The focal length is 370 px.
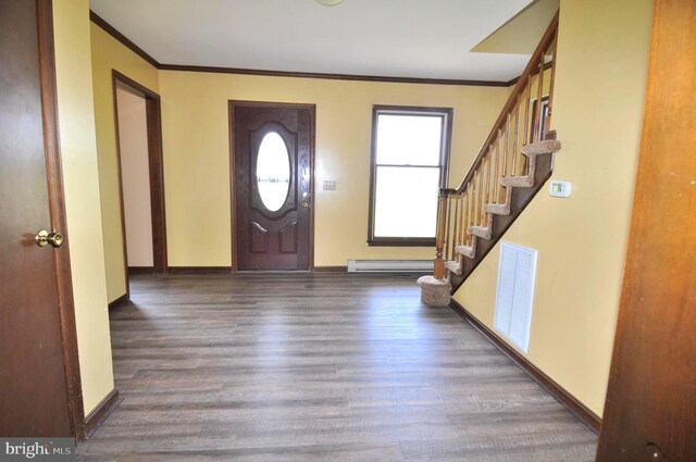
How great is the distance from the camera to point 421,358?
2650 millimetres

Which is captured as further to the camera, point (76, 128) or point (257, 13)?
point (257, 13)

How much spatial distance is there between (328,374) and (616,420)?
166 cm

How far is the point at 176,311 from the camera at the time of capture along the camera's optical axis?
3439 mm

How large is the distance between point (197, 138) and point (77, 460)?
12.1ft

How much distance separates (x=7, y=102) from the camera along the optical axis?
1276mm

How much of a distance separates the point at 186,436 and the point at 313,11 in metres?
2.97

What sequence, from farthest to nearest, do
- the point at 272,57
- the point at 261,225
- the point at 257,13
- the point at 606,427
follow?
the point at 261,225 > the point at 272,57 > the point at 257,13 > the point at 606,427

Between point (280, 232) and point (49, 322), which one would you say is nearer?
point (49, 322)

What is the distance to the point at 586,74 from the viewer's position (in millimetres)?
2016

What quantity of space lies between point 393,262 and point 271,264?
5.37 feet

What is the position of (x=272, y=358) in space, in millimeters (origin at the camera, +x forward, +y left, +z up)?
(2588, 531, -894)

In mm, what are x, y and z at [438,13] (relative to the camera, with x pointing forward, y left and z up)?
(2887, -712, 1705)

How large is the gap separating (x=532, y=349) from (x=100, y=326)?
101 inches

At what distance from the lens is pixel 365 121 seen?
15.5 ft

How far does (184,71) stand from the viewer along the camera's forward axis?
14.4ft

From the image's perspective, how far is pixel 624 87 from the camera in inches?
69.7

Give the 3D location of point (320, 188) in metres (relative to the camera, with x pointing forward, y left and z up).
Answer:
(4.80, 0.36, 0.55)

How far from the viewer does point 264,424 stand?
1.90m

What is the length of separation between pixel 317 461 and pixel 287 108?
3.95 meters

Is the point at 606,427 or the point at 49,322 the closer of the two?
the point at 606,427

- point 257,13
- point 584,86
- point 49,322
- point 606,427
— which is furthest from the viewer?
point 257,13

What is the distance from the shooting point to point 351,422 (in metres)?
1.93
